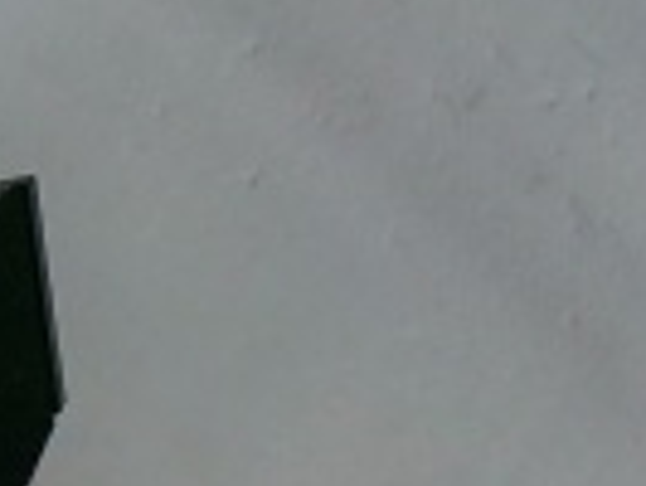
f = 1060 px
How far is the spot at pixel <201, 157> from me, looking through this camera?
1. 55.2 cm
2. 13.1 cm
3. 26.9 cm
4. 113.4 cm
3
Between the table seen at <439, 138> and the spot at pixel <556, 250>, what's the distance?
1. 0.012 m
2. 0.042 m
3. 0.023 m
2
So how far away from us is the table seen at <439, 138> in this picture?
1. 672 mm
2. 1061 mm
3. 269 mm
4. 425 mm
3
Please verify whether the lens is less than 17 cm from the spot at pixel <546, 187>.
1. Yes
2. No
2
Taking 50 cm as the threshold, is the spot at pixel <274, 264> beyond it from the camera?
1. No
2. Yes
1
